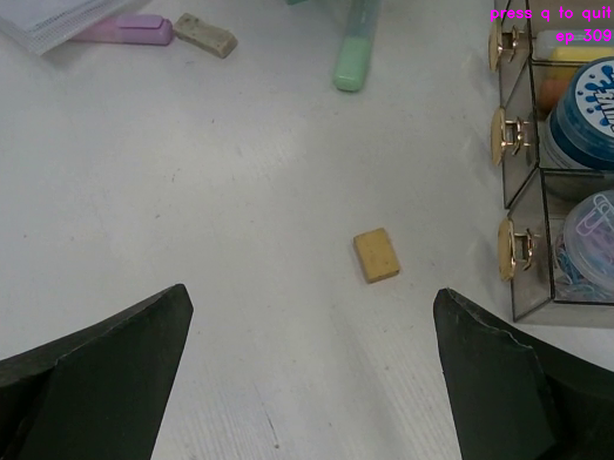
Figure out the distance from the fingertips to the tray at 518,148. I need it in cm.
21.6 cm
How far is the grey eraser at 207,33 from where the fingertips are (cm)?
32.6 cm
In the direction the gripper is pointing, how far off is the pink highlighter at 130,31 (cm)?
30.9 cm
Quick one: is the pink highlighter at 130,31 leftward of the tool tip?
Yes
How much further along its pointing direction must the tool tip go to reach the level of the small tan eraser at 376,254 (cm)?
11.1 cm
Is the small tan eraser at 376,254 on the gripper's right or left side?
Right
